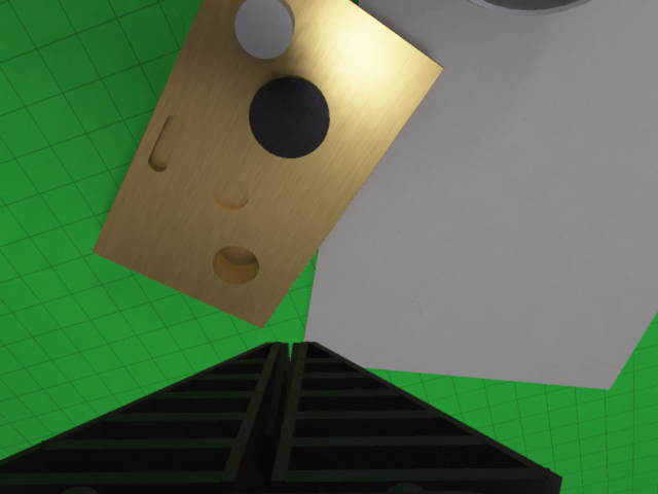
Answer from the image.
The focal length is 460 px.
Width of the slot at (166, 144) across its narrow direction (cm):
1.0
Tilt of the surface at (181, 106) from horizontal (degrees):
0
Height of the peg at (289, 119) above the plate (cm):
0.6
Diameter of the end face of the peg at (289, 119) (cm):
4.2
